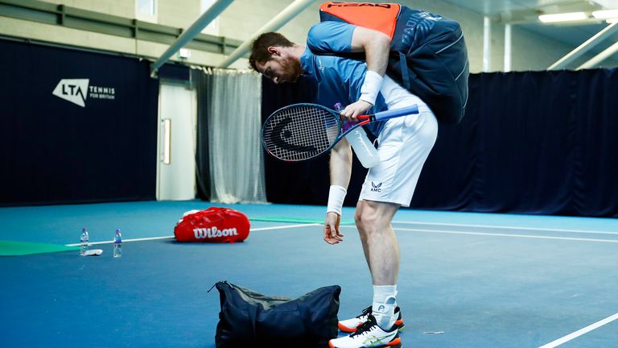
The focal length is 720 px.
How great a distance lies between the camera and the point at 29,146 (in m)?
11.2

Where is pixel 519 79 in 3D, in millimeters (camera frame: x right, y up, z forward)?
(3224, 1449, 11102)

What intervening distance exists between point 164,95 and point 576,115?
7154mm

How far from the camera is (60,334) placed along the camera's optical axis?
3014 millimetres

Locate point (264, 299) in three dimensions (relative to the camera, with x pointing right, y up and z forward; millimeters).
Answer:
(-192, -537, 3107)

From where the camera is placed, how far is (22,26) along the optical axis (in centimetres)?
1074

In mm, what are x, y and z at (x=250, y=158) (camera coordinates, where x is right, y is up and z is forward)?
(-1043, 281, 12953)

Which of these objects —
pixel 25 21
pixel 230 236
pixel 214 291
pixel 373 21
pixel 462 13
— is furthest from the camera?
pixel 462 13

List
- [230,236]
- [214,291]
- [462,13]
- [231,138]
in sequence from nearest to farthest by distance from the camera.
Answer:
[214,291], [230,236], [231,138], [462,13]

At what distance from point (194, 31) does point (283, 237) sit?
5584 mm

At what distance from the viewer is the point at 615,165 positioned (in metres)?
10.4

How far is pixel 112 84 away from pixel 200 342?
1015 centimetres

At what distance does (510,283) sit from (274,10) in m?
10.7

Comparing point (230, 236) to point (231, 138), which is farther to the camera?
point (231, 138)

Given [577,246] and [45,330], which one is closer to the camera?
[45,330]

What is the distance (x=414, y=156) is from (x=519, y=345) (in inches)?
34.2

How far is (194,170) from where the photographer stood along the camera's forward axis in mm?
13781

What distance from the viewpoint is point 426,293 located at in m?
4.12

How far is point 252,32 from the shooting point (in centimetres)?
1396

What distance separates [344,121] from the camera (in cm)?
303

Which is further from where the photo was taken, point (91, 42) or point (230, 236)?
point (91, 42)

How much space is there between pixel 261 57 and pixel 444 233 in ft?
16.8

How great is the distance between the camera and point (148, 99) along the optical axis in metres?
13.1
